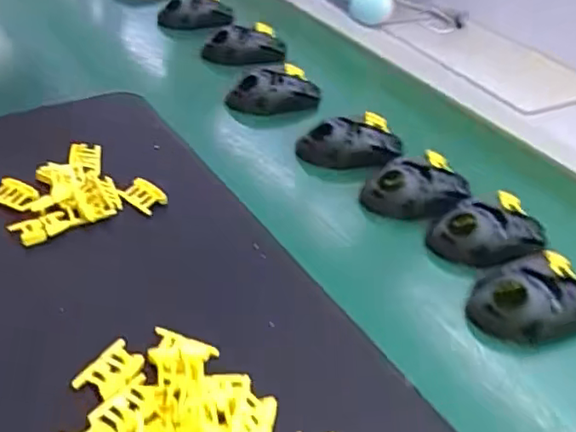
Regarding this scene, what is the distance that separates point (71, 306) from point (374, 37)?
66.3 centimetres

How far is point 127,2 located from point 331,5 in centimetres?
35.7

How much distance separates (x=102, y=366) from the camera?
0.38m

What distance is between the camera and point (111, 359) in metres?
0.39

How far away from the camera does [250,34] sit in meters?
0.80

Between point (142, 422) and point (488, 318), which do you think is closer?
point (142, 422)

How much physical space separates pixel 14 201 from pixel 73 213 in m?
0.05

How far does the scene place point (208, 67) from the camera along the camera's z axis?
80.5cm

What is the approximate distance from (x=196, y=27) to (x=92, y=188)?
0.46m

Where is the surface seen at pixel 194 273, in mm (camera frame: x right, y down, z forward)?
(-82, 50, 520)

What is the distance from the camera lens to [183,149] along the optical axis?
0.59 meters

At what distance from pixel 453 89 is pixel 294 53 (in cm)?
25.3

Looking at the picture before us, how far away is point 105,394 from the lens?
0.36 metres

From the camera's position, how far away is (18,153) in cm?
54.7

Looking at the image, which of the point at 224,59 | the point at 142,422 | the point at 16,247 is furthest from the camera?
the point at 224,59

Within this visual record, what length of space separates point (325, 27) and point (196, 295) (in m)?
0.60

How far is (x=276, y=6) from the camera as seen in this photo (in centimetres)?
100.3

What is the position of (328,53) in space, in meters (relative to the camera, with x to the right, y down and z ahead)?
(0.065, -0.261, 0.959)

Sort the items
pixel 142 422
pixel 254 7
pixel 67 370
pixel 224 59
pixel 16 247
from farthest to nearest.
pixel 254 7 → pixel 224 59 → pixel 67 370 → pixel 16 247 → pixel 142 422

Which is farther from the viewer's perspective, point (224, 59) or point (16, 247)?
point (224, 59)

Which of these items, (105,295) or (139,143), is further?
(139,143)

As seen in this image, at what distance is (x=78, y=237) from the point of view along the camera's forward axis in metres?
0.49

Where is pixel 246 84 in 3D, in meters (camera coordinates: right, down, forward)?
(-0.050, -0.157, 0.710)
